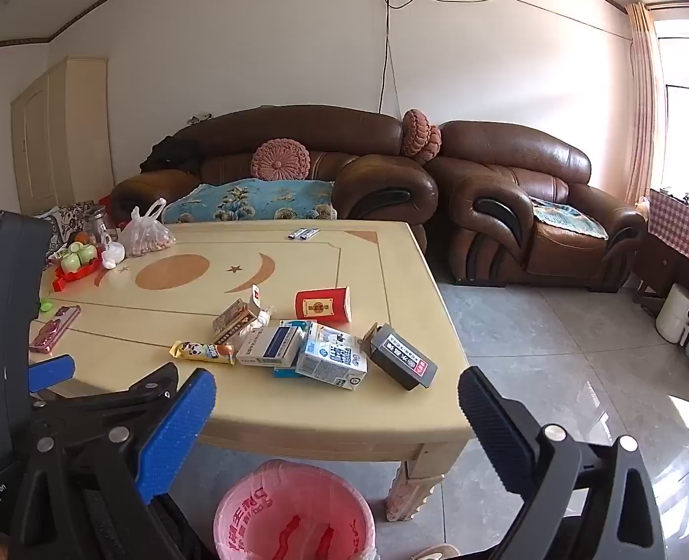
Range to the spot at (430, 286)?
Answer:
634 millimetres
Can you see whether the spot at (100, 293) or the spot at (119, 350) is farther from the camera?
Answer:
The spot at (100, 293)
What's the camera depth reading for the spot at (328, 429)?
Answer:
333 millimetres
Quick one: depth of the spot at (357, 256)?
Answer:
764 millimetres
